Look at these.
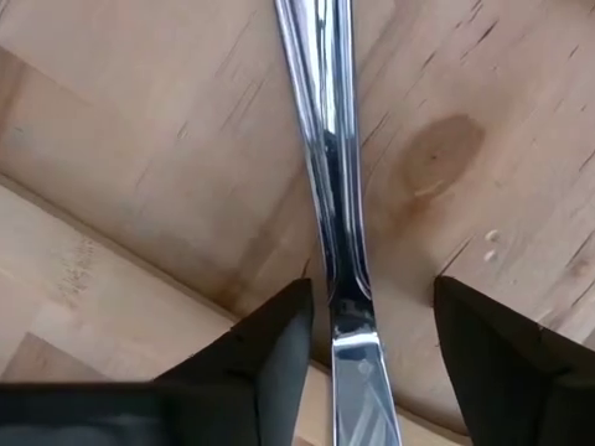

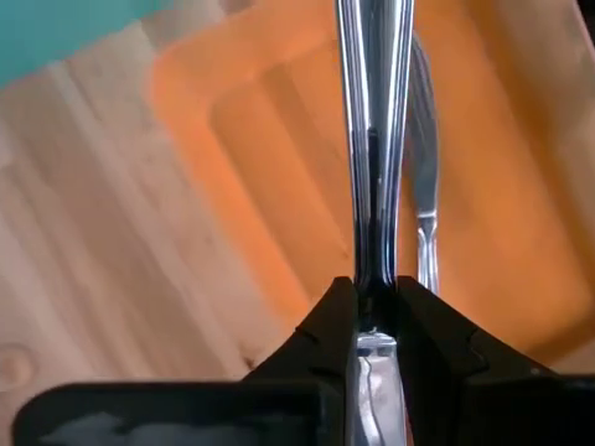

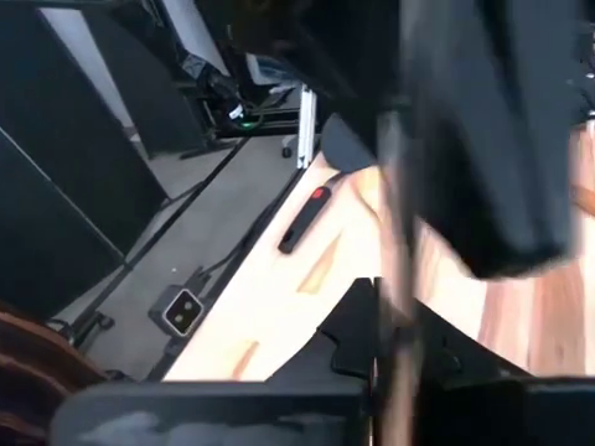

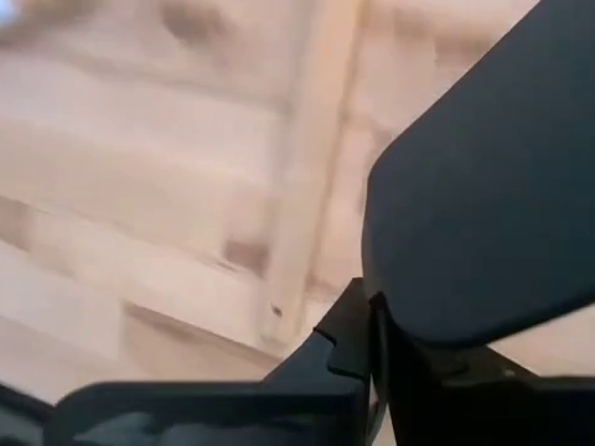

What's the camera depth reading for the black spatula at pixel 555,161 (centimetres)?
6.5 centimetres
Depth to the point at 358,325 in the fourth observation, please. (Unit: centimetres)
7.5 centimetres
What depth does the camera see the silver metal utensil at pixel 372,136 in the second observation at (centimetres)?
9.7 centimetres
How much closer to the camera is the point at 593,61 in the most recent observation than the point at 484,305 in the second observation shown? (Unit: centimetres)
18.1 centimetres
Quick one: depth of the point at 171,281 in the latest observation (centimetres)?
23.6 centimetres
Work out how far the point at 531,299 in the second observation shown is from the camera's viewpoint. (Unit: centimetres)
24.7 centimetres
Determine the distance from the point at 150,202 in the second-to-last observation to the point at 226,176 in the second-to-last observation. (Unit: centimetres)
46.3 centimetres
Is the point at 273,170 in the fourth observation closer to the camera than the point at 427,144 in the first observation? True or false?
false
